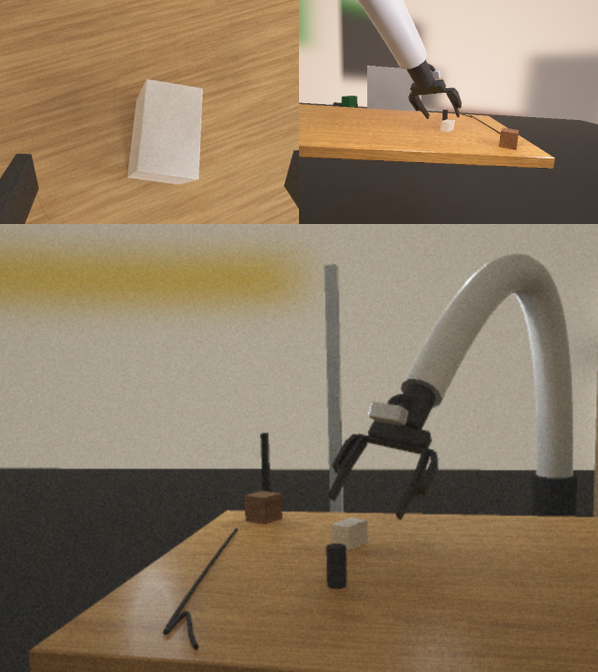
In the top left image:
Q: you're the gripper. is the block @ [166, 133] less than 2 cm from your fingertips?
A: No
